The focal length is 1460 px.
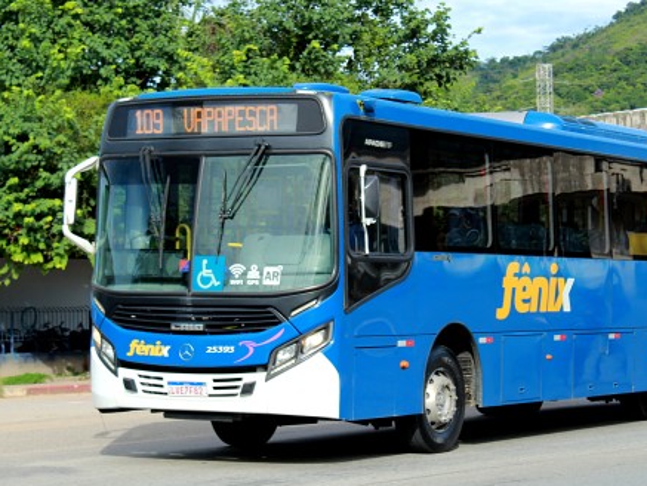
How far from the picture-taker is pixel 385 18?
3919cm

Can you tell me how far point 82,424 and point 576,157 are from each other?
23.4 ft

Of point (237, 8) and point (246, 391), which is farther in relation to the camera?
point (237, 8)

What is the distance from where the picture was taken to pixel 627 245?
17899 mm

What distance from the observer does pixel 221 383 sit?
41.8 feet

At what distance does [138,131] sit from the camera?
1368cm

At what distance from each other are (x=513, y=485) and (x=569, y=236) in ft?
17.7

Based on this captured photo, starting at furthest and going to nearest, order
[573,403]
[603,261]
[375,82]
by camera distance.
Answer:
1. [375,82]
2. [573,403]
3. [603,261]

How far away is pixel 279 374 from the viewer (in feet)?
41.3

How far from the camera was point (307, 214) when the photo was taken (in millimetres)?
12778

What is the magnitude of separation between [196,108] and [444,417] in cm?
386

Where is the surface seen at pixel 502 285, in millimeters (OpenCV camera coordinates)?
(1871, 441, 15226)

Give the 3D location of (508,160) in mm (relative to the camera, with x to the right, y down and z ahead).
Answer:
(1973, -876, 15538)

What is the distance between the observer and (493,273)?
15.1 m

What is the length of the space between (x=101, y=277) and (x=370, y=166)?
2.70 meters

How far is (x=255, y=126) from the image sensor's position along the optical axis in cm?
1313

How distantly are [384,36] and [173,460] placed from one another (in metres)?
25.4

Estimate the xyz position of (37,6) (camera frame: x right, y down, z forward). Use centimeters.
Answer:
(-602, -498, 3088)

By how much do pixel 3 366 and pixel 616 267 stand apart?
14.3 m

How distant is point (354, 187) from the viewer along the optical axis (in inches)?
517

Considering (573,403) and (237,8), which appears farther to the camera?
(237,8)

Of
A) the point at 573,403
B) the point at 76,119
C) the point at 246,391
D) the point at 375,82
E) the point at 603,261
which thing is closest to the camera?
the point at 246,391

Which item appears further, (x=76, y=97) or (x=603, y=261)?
(x=76, y=97)
